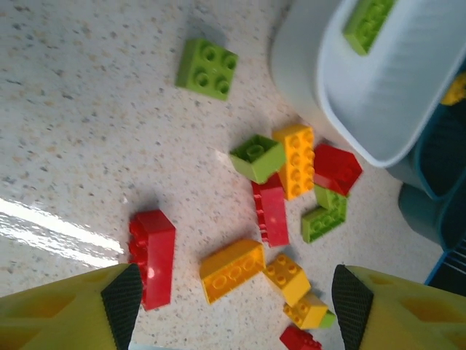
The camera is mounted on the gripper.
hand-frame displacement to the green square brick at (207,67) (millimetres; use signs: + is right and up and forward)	[-19, +52, +121]
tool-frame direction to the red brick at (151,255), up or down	down
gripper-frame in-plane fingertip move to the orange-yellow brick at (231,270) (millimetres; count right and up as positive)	[-4, -115]
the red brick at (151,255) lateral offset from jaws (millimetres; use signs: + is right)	-56
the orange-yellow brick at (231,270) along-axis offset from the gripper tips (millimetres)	115
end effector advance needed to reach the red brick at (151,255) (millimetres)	73
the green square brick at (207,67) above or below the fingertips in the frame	above
